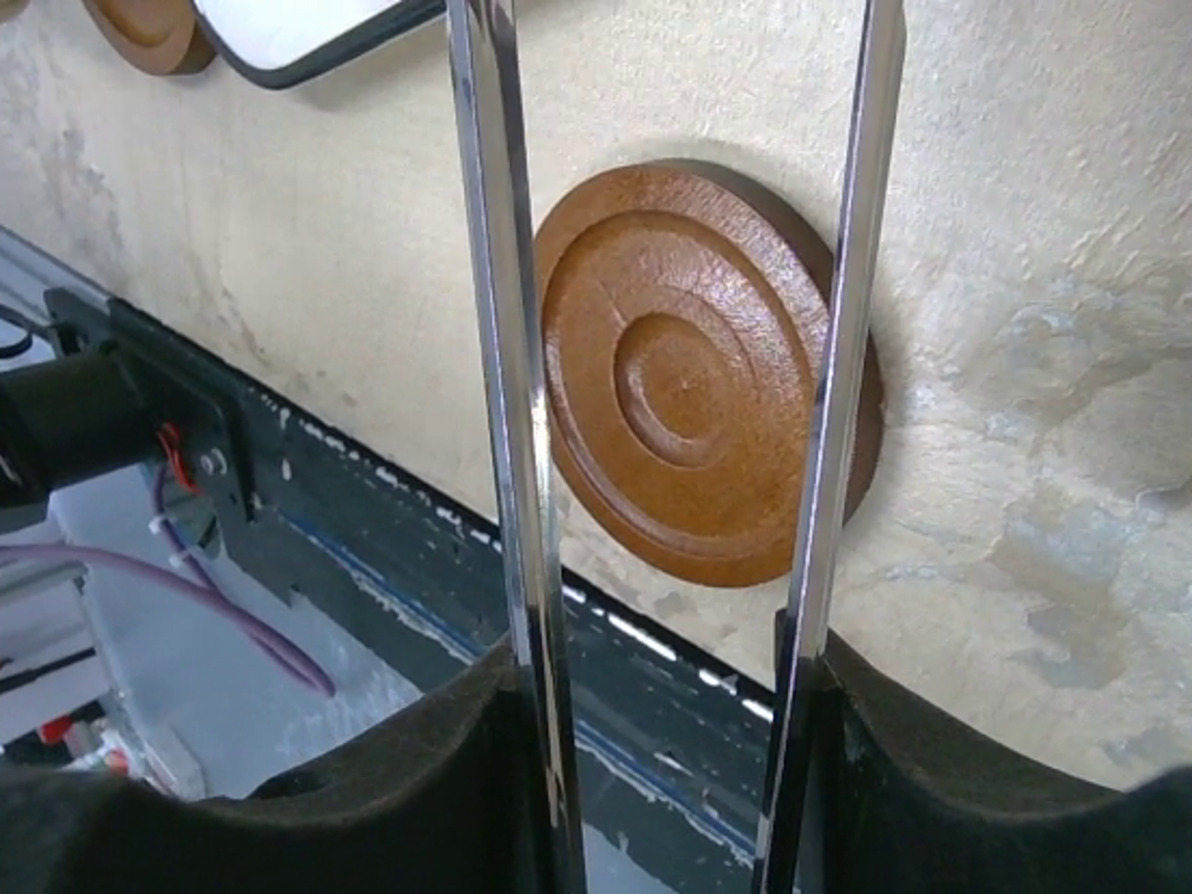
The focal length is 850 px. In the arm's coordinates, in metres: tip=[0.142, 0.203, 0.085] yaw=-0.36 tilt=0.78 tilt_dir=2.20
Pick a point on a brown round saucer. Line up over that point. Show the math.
Brown round saucer: pixel (685, 281)
Where the gripper would land: (866, 485)
Error right in the image ~ -0.048 m
Error up in the image ~ 0.042 m
Image right, in the arm's axes = (cos(yaw), sin(yaw)) = (cos(-0.36), sin(-0.36)) = (0.936, -0.352)
Image up, in the arm's axes = (-sin(yaw), cos(yaw)) = (0.352, 0.936)
Move = error right * image right + error up * image up = -0.048 * (0.936, -0.352) + 0.042 * (0.352, 0.936) = (-0.030, 0.056) m
Goal = tip + move = (0.142, 0.203) + (-0.030, 0.056) = (0.112, 0.259) m
Distance to move = sqrt((-0.030)**2 + 0.056**2) = 0.064 m
Lined up before the move (within 0.02 m)? 0.064 >= 0.02, so no
